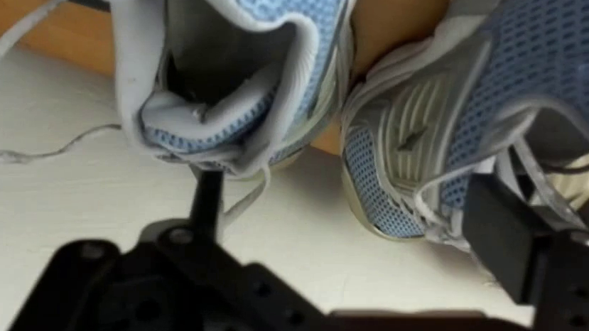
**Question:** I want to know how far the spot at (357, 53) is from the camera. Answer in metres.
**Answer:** 0.29 metres

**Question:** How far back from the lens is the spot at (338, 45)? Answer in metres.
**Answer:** 0.22 metres

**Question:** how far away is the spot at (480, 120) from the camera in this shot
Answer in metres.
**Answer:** 0.18 metres

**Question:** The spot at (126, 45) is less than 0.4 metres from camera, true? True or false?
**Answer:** True

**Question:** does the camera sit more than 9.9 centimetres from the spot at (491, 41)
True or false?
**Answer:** True

